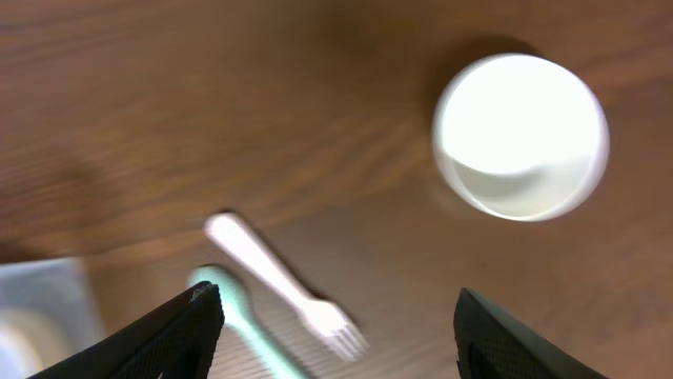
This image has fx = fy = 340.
Prompt: Hey, is the teal spoon at (260, 338) within 10 centimetres of your fingertips right now? Reply YES or NO.
Response: NO

